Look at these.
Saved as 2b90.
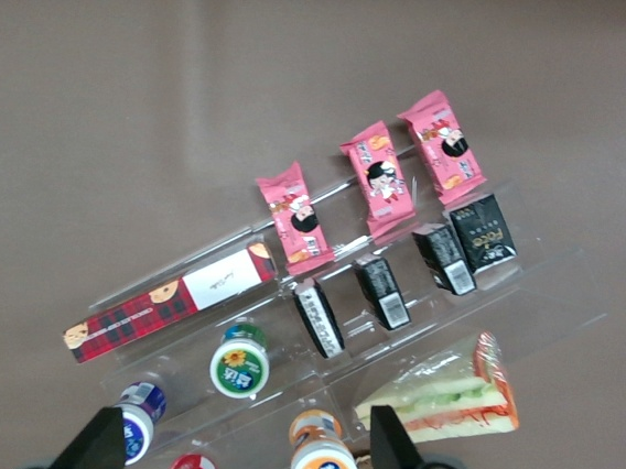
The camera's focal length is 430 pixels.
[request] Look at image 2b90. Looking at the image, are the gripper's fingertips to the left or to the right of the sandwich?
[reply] Left.
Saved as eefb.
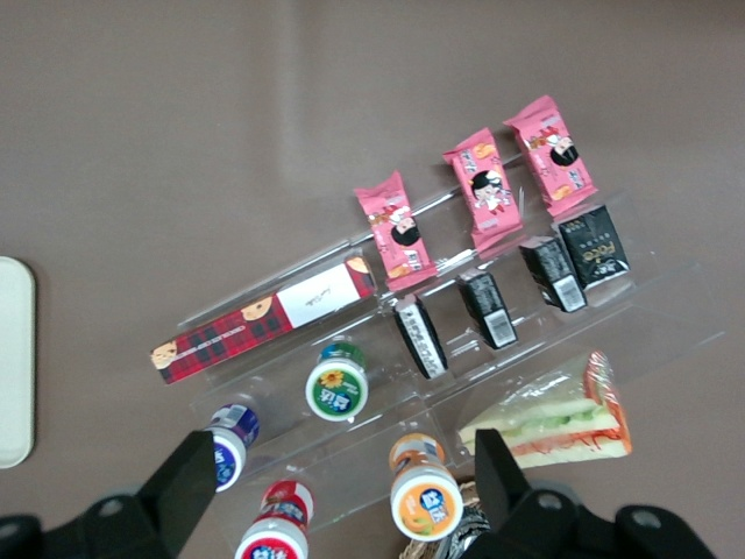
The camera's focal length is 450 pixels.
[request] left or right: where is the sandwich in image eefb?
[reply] Right.
